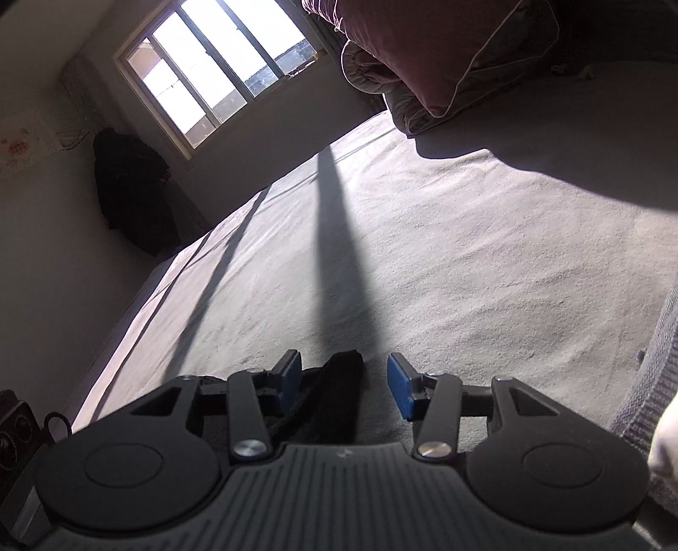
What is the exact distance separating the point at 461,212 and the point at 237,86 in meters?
2.426

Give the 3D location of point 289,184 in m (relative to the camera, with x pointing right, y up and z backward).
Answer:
(-0.174, 0.316, -0.981)

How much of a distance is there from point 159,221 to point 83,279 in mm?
738

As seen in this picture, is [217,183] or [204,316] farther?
[217,183]

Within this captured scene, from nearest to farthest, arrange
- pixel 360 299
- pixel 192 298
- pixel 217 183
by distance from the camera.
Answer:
pixel 360 299 → pixel 192 298 → pixel 217 183

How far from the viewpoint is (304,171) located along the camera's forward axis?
0.997m

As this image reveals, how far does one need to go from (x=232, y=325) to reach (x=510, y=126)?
0.458m

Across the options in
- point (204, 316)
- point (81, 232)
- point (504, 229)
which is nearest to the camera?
point (504, 229)

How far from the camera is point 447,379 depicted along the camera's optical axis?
91 mm

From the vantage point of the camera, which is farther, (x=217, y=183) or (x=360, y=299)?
(x=217, y=183)

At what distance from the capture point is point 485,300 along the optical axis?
0.596 ft

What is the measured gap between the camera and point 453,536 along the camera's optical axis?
0.034 meters

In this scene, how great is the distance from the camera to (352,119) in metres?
2.048

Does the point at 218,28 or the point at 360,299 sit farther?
the point at 218,28

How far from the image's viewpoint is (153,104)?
1.980m

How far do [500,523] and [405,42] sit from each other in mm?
537

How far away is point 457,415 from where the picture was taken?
0.070m

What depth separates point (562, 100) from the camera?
0.305 metres

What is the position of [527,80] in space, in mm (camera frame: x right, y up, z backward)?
(362, 396, -447)

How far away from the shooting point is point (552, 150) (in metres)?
0.243

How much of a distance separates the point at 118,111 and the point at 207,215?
131.9 centimetres

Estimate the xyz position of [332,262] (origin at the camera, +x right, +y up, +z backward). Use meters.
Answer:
(-0.012, 0.021, -0.353)

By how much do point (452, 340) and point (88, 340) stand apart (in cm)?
213.6
